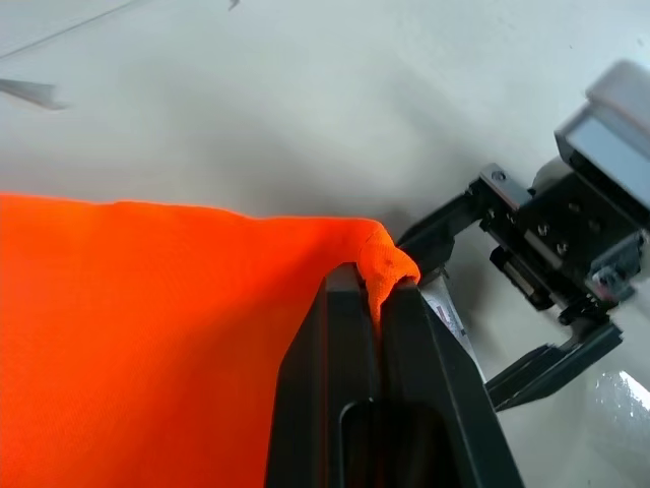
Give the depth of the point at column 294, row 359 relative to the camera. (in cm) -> Roughly 6.6 cm from the viewpoint.
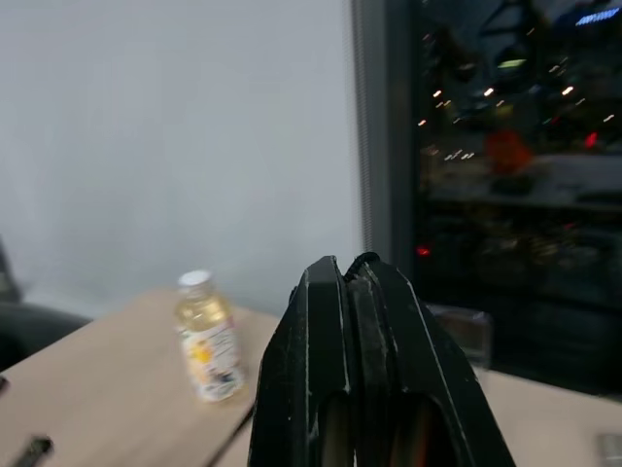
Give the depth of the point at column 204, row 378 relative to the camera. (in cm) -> Roughly 43.9 cm from the viewpoint.
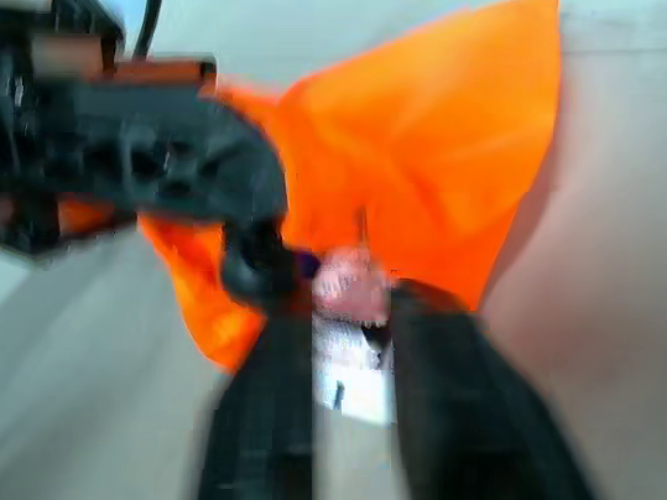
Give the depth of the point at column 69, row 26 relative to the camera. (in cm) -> Roughly 10.3 cm from the viewpoint.
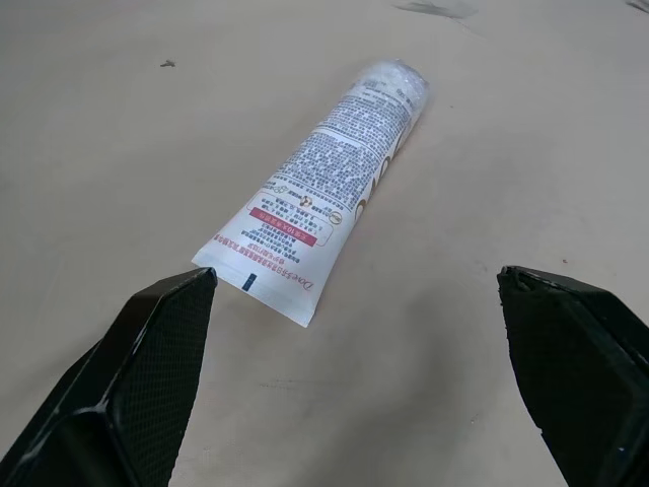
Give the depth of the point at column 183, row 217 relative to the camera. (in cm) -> Roughly 18.5 cm from the viewpoint.
